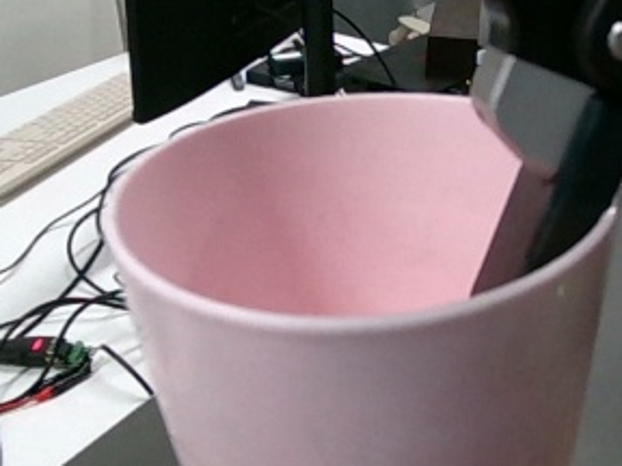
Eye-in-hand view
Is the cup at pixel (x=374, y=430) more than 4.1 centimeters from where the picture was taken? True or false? True.
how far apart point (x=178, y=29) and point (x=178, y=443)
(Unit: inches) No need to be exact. About 35 inches.
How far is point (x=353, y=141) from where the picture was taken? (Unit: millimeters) About 147 millimeters.
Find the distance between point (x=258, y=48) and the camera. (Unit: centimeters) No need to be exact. About 112 centimeters.
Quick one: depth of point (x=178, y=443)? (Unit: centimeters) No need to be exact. About 12 centimeters.
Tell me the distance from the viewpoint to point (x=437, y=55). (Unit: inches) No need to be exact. About 51 inches.
